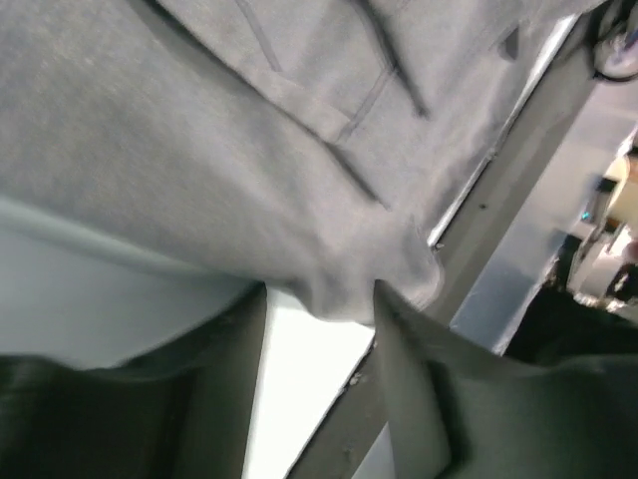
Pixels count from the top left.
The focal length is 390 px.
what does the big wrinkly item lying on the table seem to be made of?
soft fabric
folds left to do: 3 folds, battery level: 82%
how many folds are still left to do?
3 folds
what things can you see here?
a garment, a white surface, dark gripper fingers, background clutter
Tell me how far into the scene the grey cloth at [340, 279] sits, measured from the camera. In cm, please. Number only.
17
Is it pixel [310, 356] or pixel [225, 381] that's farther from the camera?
pixel [310, 356]
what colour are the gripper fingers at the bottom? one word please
black
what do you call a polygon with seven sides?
a heptagon
